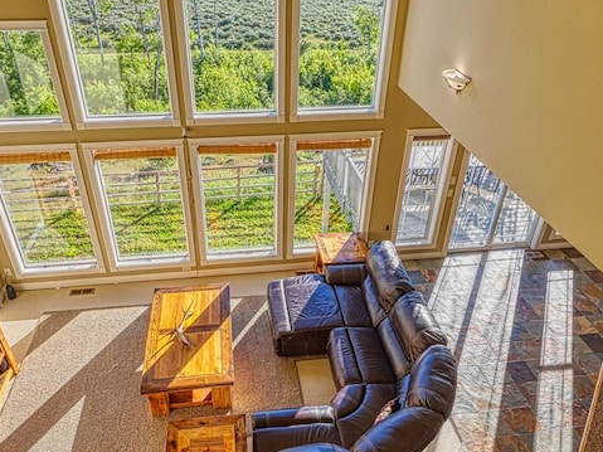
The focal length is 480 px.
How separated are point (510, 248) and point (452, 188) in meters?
1.63

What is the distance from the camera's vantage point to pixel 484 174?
6740 mm

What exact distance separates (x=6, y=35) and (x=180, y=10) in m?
1.73

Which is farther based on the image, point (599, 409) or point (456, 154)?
point (456, 154)

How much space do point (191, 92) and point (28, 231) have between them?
2.75 m

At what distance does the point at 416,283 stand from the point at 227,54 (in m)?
3.78

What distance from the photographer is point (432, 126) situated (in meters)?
5.92

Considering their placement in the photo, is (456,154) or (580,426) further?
(456,154)

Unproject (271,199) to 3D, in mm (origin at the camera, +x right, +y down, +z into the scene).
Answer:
(-396, -342, 6199)

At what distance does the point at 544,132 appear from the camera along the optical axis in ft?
9.99

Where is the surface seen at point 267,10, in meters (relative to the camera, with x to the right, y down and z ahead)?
(-0.36, -2.25, 5.01)

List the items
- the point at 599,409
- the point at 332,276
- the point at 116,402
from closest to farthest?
the point at 599,409, the point at 116,402, the point at 332,276

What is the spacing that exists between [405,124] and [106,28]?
350 cm

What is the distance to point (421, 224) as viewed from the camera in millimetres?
6878

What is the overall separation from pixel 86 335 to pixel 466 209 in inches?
209

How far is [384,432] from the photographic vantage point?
356 cm

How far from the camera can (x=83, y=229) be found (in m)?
5.95

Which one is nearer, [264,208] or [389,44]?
[389,44]

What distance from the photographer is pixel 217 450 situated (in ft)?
12.5

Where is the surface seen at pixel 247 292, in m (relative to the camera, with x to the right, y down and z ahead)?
(-0.71, 0.87, 6.22)

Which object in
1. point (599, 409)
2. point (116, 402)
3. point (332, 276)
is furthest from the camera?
point (332, 276)

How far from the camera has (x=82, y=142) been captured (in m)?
5.27

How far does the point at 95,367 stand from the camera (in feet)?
16.7
